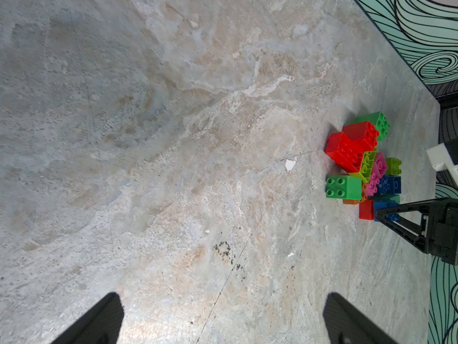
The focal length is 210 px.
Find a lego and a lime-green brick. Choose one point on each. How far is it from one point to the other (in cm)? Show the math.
Lego: pixel (344, 186), depth ≈ 31.0 cm
Lime-green brick: pixel (376, 117), depth ≈ 35.2 cm
Gap in the image plane ≈ 13.0 cm
Depth gap = 35.2 - 31.0 = 4.2 cm
Distance = √(gap in the image plane² + depth gap²) = √(13.0² + 4.2²) = 13.7 cm
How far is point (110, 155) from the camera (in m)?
0.18
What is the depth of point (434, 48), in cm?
49.7
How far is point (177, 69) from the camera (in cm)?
20.8
